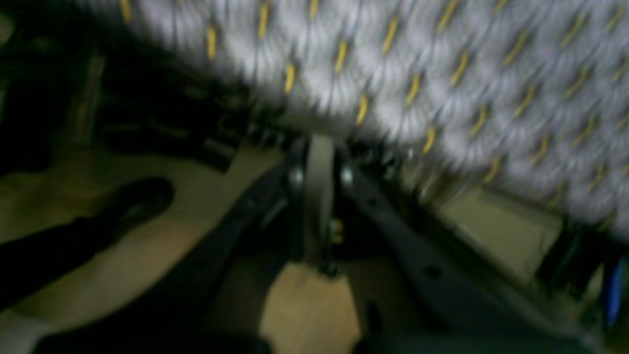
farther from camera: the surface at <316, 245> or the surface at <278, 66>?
the surface at <278, 66>
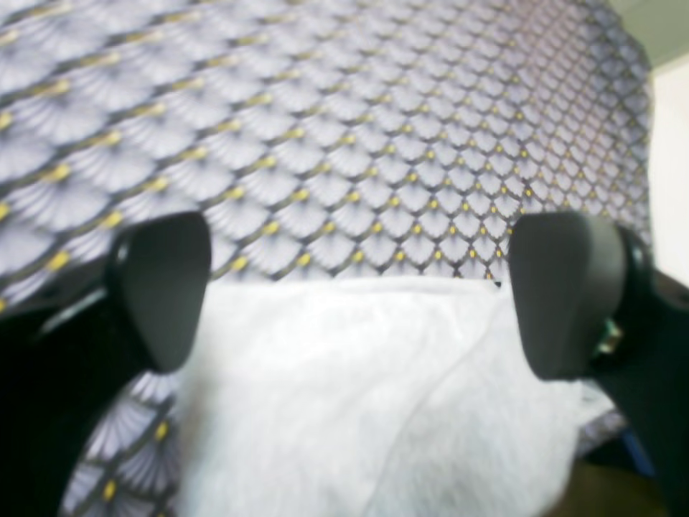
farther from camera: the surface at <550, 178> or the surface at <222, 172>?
the surface at <550, 178>
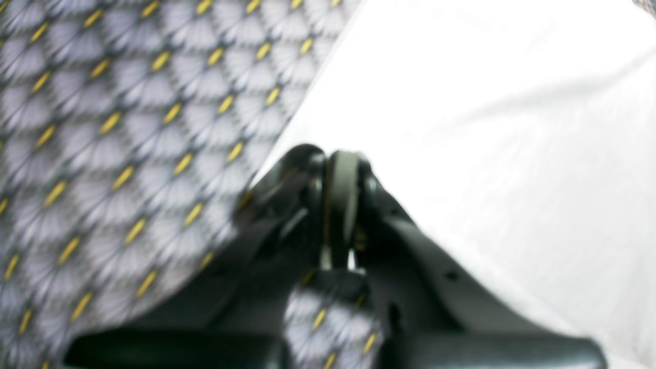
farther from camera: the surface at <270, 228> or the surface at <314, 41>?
the surface at <314, 41>
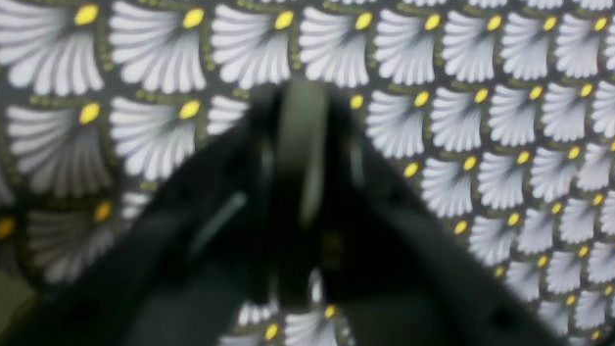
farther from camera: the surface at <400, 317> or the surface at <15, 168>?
the surface at <15, 168>
